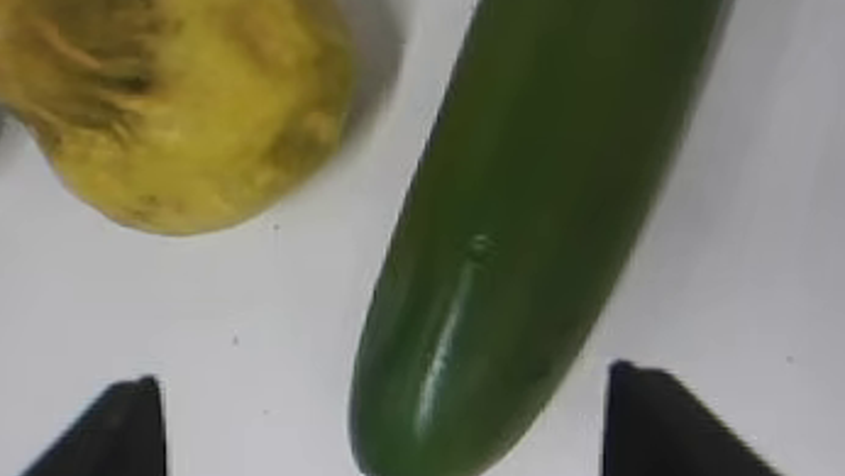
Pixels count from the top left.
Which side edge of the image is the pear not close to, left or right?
Right.
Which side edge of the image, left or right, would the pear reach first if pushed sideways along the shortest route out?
Left.
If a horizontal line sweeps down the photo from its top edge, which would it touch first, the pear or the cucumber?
The pear.
